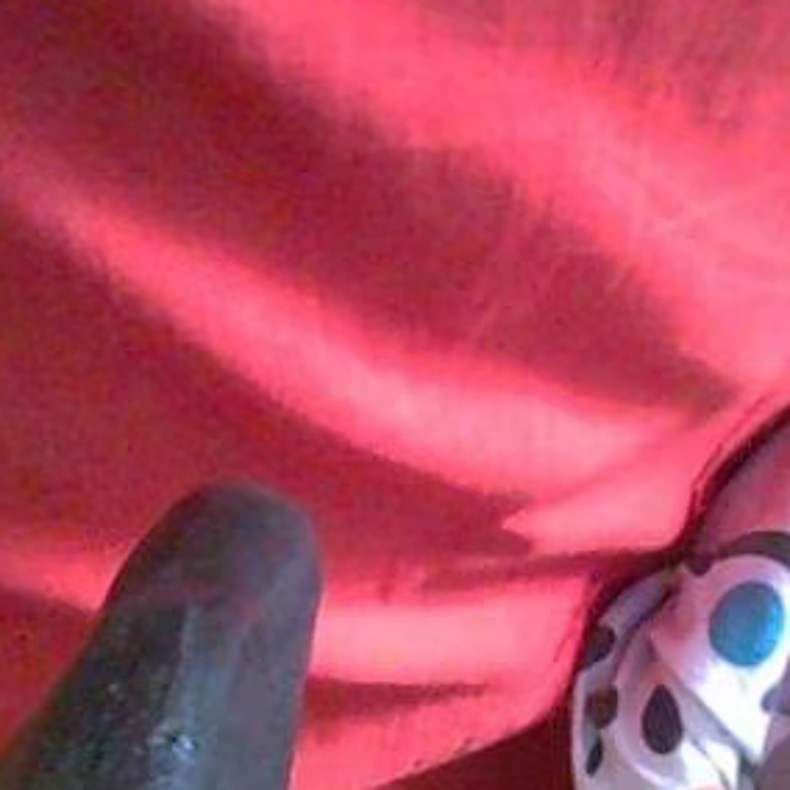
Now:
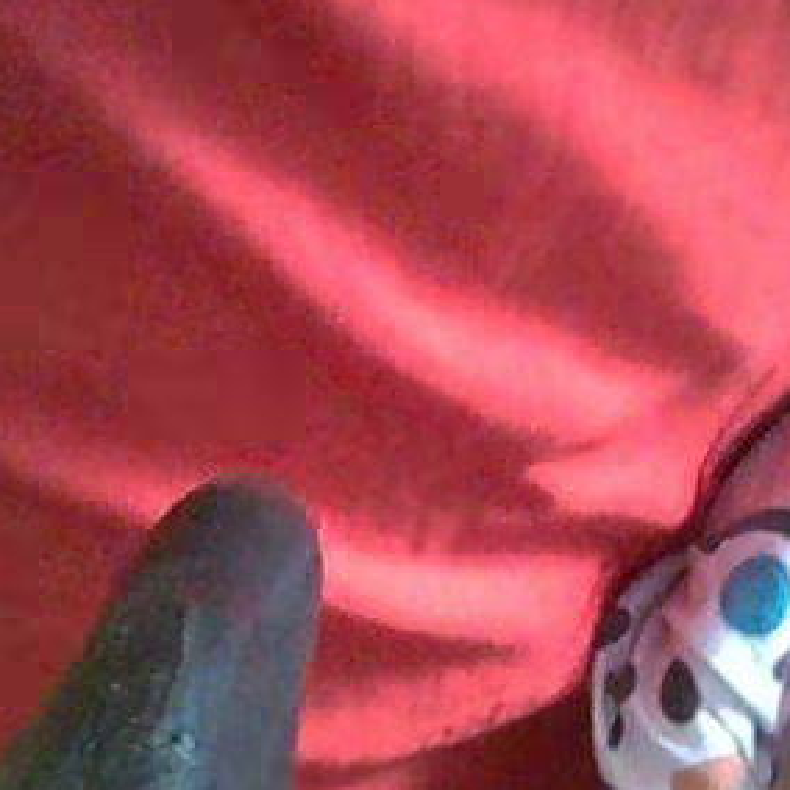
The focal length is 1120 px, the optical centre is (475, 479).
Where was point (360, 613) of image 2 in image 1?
[321, 667]
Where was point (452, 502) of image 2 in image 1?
[419, 551]
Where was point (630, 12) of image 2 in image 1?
[631, 61]
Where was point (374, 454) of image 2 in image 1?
[334, 521]
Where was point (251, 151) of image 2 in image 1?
[180, 226]
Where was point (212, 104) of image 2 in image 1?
[130, 176]
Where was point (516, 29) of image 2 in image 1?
[496, 84]
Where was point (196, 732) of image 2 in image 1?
on the gripper
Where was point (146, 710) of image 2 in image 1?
on the gripper
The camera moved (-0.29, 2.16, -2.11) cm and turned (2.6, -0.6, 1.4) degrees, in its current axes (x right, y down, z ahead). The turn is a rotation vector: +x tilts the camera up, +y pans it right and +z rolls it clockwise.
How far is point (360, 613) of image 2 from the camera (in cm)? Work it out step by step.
Same point in image 1: (321, 667)
Lens distortion: small
With the camera's turn undone = (321, 667) rotated by (-2.6, 0.6, -1.4) degrees = (337, 723)
Shift in y = 723 - 613 = 110 px
Pixels from centre = 723 - 479 = 244 px
Depth = (focal length * move down - pixels from centre * move ahead) / shift = (1120 * 2.16 - 244 * (-2.11)) / 110 = (2419.2 - (-514.84)) / 110 = 2934.04 / 110 = 26.7 cm
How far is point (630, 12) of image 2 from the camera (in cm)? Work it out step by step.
Same point in image 1: (631, 61)
Lens distortion: small
With the camera's turn undone = (631, 61) rotated by (-2.6, 0.6, -1.4) degrees = (631, 114)
Shift in y = 114 - 12 = 102 px
Pixels from centre = 114 - 479 = -365 px
Depth = (focal length * move down - pixels from centre * move ahead) / shift = (1120 * 2.16 - (-365) * (-2.11)) / 102 = (2419.2 - 770.15) / 102 = 1649.05 / 102 = 16.2 cm
